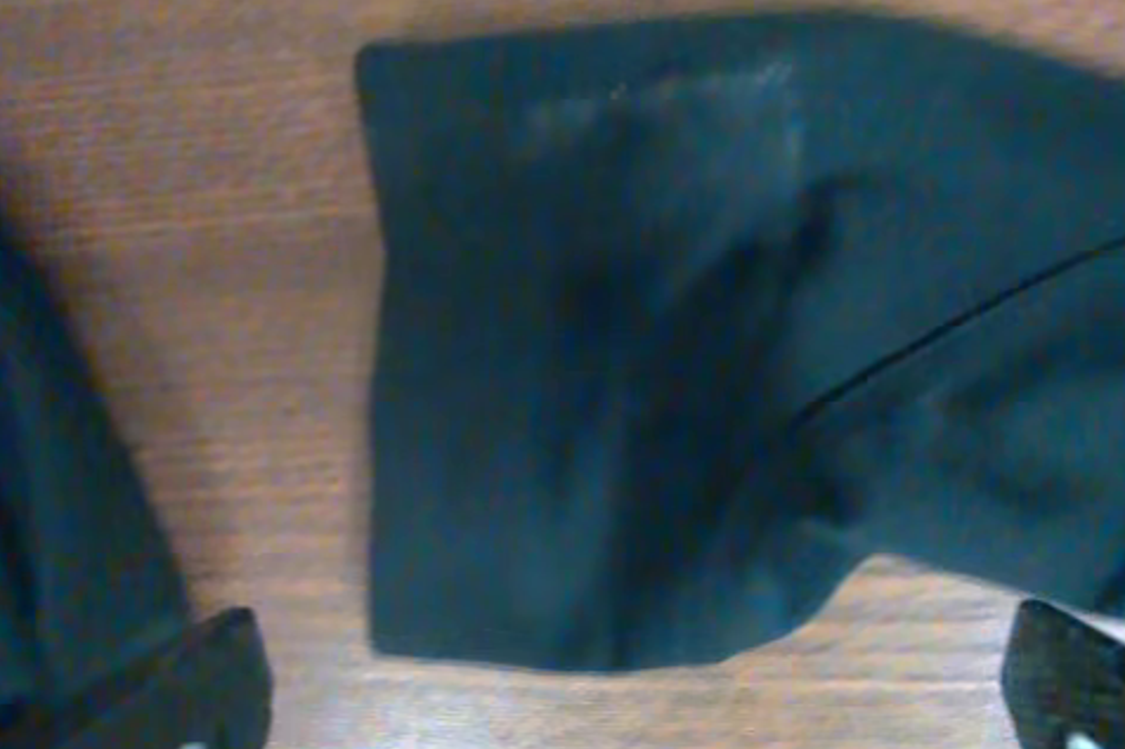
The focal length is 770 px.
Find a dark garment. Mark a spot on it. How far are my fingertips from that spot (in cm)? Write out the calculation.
Where the fingertips would meet: pixel (634, 646), depth ≈ 9.5 cm
Dark garment: pixel (859, 289), depth ≈ 14.8 cm
Ahead = object depth - fingertip depth = 14.8 - 9.5 = 5.3 cm
Right of the fingertips ≈ 4.3 cm
Down from the fingertips ≈ -5.0 cm
Distance = √(ahead² + right² + down²) = √(5.3² + 4.3² + (-5.0)²) = 8.5 cm
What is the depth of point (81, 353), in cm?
17.2
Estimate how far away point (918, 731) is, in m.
0.155
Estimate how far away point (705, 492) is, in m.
0.154
